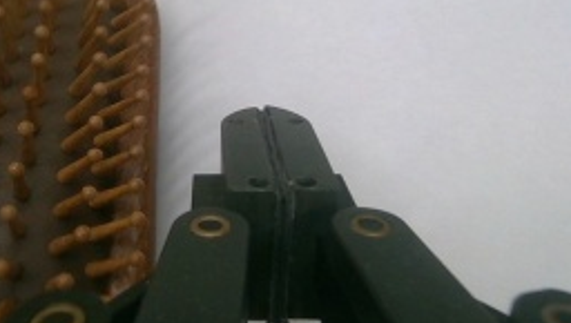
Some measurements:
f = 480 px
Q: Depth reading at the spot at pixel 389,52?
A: Maybe 15.6 centimeters.
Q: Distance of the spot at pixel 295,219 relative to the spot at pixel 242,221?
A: It comes to 1.1 centimeters.
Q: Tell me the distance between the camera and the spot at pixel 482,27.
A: About 16.5 centimeters from the camera.
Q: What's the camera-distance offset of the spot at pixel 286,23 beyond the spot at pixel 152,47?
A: The spot at pixel 286,23 is farther by 4.3 centimeters.
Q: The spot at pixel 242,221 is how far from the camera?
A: 7.2 centimeters or so.
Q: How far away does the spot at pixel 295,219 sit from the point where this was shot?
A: The camera is 8.0 centimeters from the spot at pixel 295,219.
